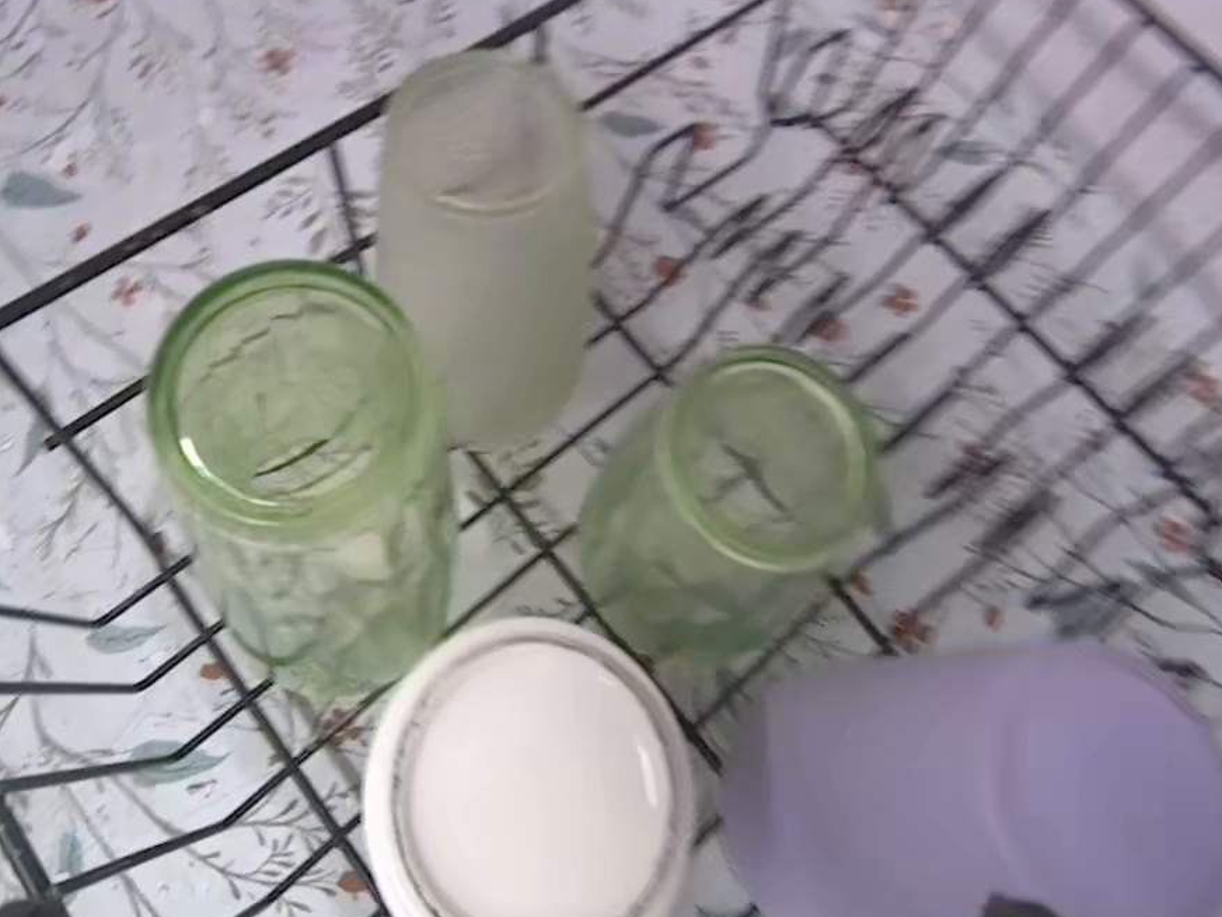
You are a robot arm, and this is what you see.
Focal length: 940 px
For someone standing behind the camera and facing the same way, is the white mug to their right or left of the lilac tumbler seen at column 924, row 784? Left.
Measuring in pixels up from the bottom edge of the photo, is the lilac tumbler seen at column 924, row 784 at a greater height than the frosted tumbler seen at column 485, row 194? No.
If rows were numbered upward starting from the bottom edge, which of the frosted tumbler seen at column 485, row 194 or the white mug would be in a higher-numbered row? The frosted tumbler.
